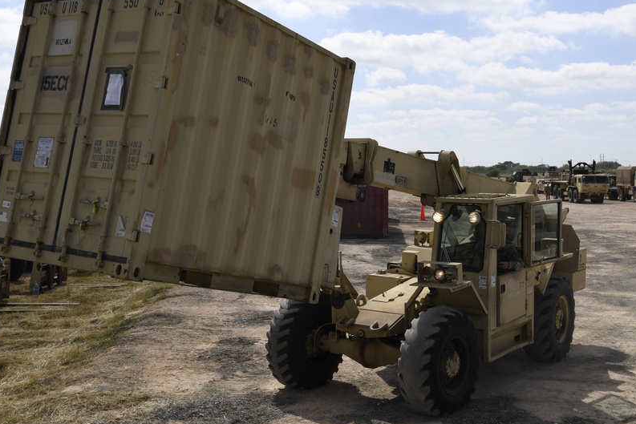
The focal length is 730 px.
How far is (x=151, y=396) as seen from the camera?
8968mm

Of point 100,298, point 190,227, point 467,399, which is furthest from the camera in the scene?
point 100,298

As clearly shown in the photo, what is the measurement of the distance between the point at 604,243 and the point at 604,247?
1.00 meters

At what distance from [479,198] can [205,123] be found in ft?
12.8

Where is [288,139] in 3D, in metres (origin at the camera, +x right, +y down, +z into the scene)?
(-0.30, -0.73, 7.37)

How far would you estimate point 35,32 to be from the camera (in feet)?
23.2

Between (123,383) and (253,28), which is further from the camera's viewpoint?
(123,383)

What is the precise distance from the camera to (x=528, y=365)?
10.4m

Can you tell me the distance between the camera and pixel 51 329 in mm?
13638

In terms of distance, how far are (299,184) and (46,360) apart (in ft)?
20.0

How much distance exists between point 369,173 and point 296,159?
3.60 feet

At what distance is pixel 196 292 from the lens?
53.8 ft

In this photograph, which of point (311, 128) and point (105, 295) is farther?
point (105, 295)

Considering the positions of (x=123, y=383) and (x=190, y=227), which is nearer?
(x=190, y=227)

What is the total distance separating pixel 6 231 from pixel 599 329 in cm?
1030

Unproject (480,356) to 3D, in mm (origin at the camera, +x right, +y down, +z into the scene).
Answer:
(2000, 1774, 8976)

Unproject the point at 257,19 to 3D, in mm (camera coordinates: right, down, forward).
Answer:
(-577, -1820, 6946)

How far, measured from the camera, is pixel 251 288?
7.23 meters

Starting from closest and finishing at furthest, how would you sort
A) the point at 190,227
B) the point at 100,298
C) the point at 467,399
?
the point at 190,227 < the point at 467,399 < the point at 100,298

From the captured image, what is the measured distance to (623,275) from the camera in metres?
19.8

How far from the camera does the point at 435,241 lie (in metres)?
9.08

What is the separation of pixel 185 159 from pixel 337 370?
4.21 meters

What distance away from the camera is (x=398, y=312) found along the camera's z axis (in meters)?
8.87
